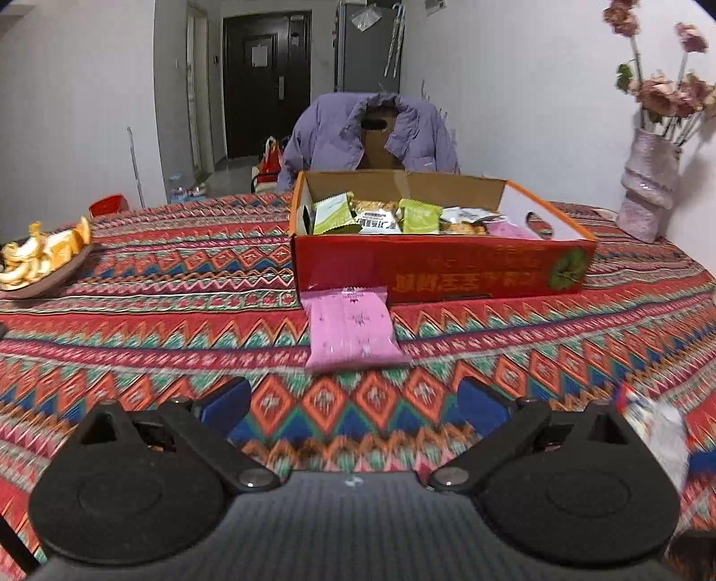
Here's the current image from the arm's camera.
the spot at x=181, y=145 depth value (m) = 2.57
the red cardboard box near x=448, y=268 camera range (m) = 0.29
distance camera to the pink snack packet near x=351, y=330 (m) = 0.25
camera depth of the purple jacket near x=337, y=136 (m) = 1.05
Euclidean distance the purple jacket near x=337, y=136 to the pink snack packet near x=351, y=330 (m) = 0.99
